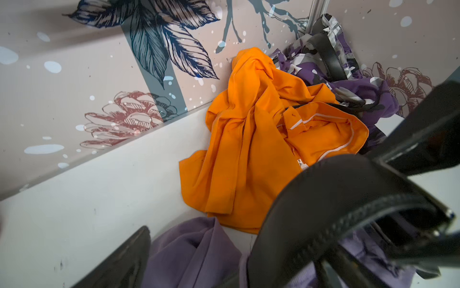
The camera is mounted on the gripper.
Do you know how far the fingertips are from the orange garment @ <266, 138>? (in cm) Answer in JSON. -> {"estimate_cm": 28.1}
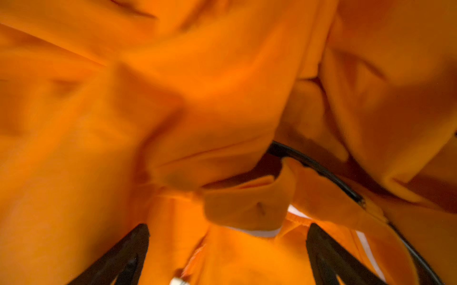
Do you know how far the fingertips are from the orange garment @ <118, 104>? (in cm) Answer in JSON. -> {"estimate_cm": 8.6}
